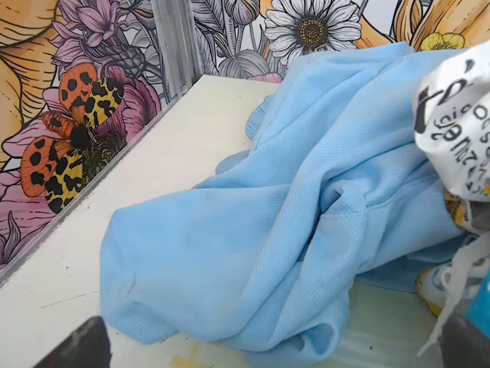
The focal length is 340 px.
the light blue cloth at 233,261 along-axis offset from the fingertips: 107 mm
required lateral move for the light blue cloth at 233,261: Left
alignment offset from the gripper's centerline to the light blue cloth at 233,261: Left by 28 mm and down by 76 mm
